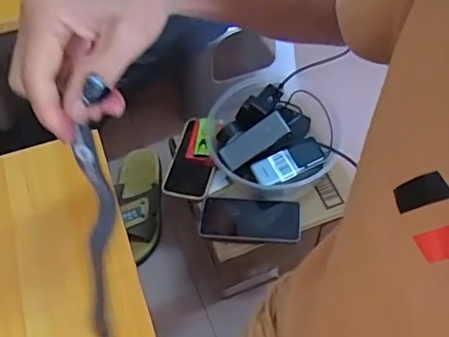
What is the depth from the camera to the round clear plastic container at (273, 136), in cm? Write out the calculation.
Opposite edges: (227, 91), (317, 181)
True span across the line of sight ≈ 22.7 cm
Span in pixels = √((317 − 227)² + (181 − 91)²) = 127 px
Focal length ≈ 500 px
Distance from the camera = focal length × true span ÷ span in pixels = 500 × 22.7 ÷ 127 = 89.4 cm
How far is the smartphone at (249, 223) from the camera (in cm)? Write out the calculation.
Opposite edges: (200, 218), (300, 224)
True span across the line of sight ≈ 16.7 cm
Span in pixels = √((300 − 200)² + (224 − 218)²) = 100 px
Distance from the camera = focal length × true span ÷ span in pixels = 500 × 16.7 ÷ 100 = 83.5 cm
